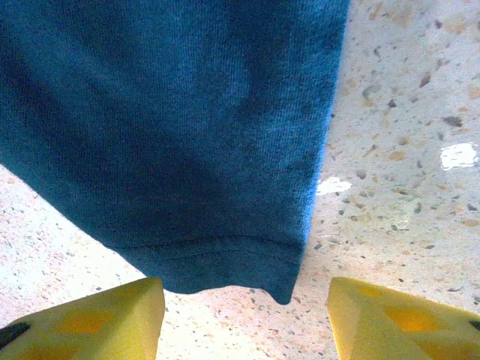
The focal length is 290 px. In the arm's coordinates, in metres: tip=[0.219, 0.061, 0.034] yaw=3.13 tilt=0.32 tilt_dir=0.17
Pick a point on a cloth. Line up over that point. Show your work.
Cloth: at (166, 121)
Spot straight below the gripper: (263, 246)
Error right in the image ≈ -0.032 m
Error up in the image ≈ 0.048 m
Image right, in the arm's axes = (cos(yaw), sin(yaw)) = (cos(3.13), sin(3.13)) = (-1.000, 0.012)
Image up, in the arm's axes = (-sin(yaw), cos(yaw)) = (-0.012, -1.000)
Move = error right × image right + error up × image up = -0.032 × (-1.000, 0.012) + 0.048 × (-0.012, -1.000) = (0.031, -0.048) m
New position = tip + move = (0.219, 0.061) + (0.031, -0.048) = (0.250, 0.013) m
Distance to move = √(0.031² + (-0.048)²) = 0.057 m
Lined up before the move (within 0.02 m)? 0.057 ≥ 0.02, so no
